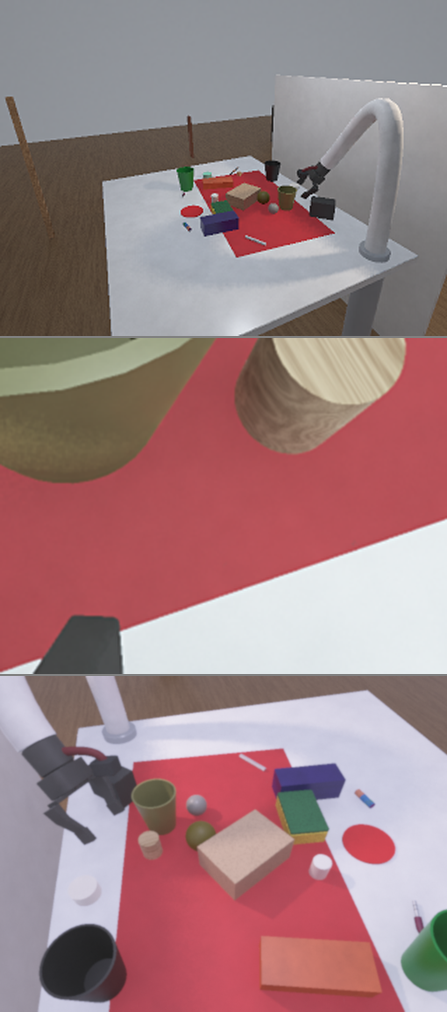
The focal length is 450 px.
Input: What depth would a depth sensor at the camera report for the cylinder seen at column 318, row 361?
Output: 4.4 inches
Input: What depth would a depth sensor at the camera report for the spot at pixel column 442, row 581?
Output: 6.0 inches
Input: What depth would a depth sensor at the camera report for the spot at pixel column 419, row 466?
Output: 6.2 inches
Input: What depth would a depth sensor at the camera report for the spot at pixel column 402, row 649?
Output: 5.7 inches
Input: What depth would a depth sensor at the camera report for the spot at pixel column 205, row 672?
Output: 5.1 inches
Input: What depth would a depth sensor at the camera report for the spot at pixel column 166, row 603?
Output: 5.2 inches
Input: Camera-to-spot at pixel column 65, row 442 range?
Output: 3.0 inches
